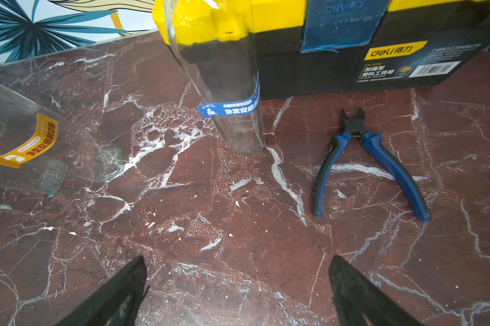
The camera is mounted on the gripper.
Should the arm shift up or down, in the image from its camera, to be aimed at the blue label seen at <231, 108>? -> up
Move the end effector until it points at the orange label seen at <28, 143> — how far in each direction, sideways and vertical? -> left: 23.2 cm and up: 1.3 cm
how far forward along the gripper's axis is the orange label seen at <28, 143> relative to the finger tips -> 12.4 cm
